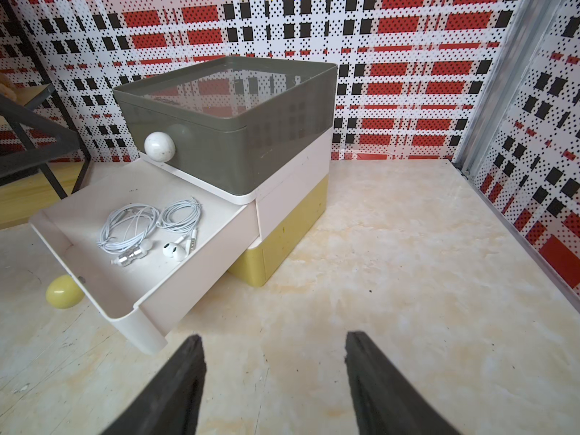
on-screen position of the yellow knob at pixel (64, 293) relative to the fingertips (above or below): above
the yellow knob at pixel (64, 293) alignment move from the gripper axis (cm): 19.2 to the left, then 7.2 down
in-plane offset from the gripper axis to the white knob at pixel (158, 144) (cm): 11.7 to the left, then 3.7 up
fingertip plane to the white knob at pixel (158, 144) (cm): 18.6
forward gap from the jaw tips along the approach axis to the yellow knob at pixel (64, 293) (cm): 10.5
